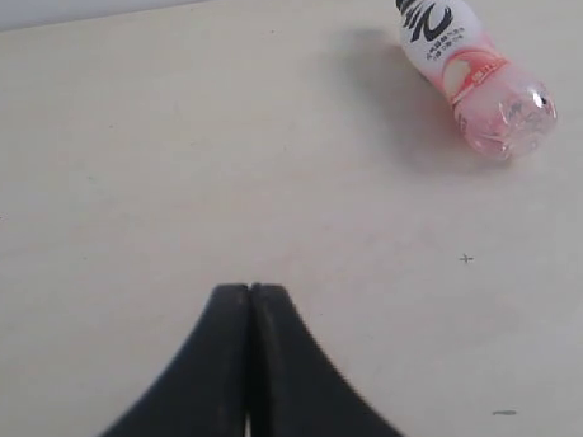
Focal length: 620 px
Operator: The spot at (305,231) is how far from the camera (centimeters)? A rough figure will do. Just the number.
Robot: 45
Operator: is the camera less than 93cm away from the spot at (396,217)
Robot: Yes
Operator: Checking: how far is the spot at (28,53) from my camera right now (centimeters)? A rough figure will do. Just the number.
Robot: 57
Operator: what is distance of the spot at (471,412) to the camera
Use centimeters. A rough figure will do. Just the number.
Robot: 37
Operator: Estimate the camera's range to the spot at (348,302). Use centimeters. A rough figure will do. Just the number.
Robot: 41
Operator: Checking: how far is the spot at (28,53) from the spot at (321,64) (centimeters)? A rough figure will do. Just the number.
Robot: 28
